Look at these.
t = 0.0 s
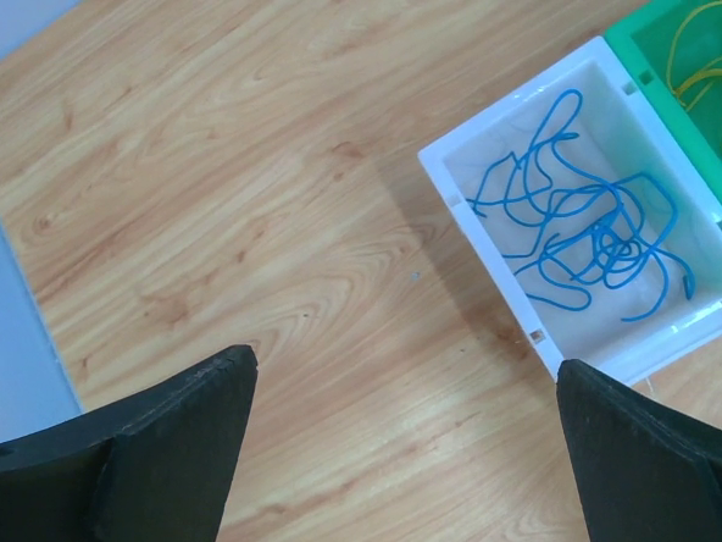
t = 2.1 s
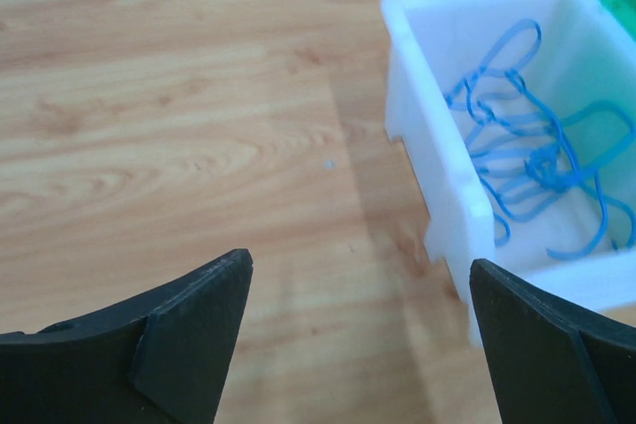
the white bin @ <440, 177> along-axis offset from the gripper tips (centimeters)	3.9
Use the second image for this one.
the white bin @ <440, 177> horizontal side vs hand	right
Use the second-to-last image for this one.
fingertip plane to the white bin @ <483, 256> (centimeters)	12.4
